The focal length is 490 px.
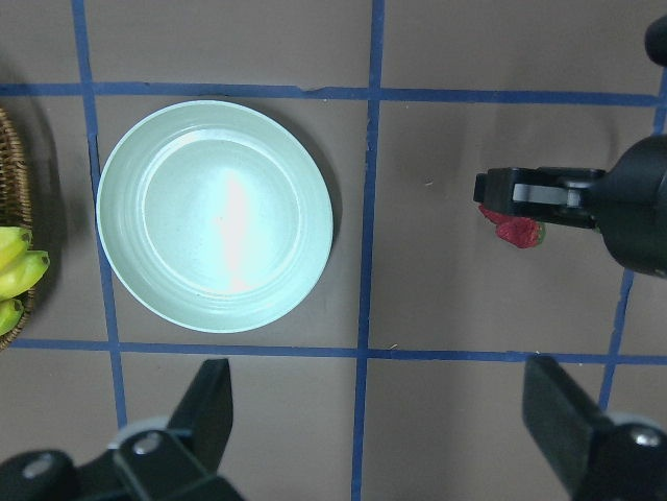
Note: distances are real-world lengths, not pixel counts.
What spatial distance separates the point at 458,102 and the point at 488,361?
0.241m

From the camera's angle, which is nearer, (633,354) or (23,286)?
(23,286)

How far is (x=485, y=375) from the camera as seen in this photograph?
47.0cm

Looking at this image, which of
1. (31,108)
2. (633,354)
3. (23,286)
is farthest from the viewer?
(633,354)

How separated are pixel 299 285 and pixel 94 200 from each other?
19.5cm

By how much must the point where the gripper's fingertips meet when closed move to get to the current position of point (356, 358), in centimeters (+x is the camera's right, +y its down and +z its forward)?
(0.3, 6.6, 30.8)

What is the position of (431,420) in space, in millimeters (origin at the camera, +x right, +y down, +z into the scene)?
(90, 170, 485)

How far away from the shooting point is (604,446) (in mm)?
103

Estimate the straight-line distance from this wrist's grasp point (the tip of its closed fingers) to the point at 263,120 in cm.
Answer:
27.9

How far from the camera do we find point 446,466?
1.638ft

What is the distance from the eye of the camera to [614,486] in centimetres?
8.1

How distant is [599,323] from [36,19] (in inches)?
21.75

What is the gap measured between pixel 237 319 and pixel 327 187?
5.64 inches

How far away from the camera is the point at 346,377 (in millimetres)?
473

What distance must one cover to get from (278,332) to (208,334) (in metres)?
0.066

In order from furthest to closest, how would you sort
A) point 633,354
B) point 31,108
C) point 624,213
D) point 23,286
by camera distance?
point 633,354
point 31,108
point 23,286
point 624,213

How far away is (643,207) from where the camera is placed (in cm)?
21.8

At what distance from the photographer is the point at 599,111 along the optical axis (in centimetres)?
40.4

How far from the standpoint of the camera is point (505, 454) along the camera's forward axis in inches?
19.47

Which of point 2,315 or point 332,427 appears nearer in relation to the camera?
point 2,315

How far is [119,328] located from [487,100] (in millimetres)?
390

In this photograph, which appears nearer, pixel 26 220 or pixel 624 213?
pixel 624 213

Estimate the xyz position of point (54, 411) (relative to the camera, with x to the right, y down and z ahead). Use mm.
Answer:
(-288, 163, 488)

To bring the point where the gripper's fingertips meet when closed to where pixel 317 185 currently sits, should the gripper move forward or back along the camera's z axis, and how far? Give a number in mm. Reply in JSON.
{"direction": "forward", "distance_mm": 247}

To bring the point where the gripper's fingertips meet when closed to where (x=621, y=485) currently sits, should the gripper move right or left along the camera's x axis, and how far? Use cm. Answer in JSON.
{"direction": "right", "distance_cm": 3.5}

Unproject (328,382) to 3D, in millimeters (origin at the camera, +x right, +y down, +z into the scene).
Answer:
(-13, 130, 474)

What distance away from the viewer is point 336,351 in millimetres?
465
